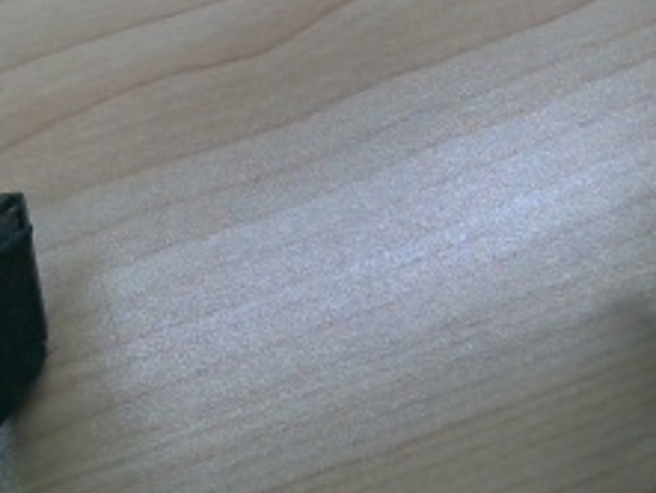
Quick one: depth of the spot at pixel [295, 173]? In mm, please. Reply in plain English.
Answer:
From where the picture was taken, the spot at pixel [295, 173] is about 110 mm away.
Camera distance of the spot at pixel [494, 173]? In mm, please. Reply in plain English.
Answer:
The camera's distance to the spot at pixel [494, 173] comes out to 112 mm.
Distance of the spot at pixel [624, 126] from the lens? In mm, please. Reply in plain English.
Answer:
Looking through the camera, the spot at pixel [624, 126] is about 116 mm away.
